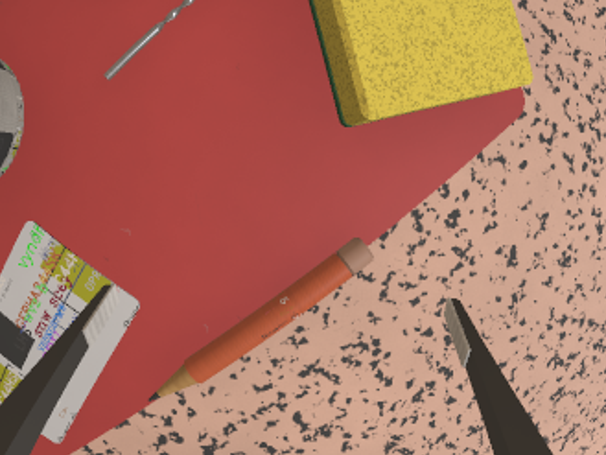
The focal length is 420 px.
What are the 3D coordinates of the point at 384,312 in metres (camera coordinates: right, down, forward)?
(0.032, 0.034, 0.166)

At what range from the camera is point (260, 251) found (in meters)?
0.15

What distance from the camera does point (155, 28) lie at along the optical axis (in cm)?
13.1

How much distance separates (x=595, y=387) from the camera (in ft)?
0.65

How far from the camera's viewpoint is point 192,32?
136 mm

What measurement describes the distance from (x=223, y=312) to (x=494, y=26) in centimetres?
14.0

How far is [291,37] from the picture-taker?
0.14 metres

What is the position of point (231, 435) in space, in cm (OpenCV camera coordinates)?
(-3.1, 8.9, 16.4)

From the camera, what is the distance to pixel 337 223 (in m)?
0.15

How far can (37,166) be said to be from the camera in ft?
0.44

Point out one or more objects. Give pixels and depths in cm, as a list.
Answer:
- pen (269, 317): 14.5 cm
- card (37, 317): 14.2 cm

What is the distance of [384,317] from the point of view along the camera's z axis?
0.545 ft

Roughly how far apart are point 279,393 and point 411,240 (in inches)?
3.21
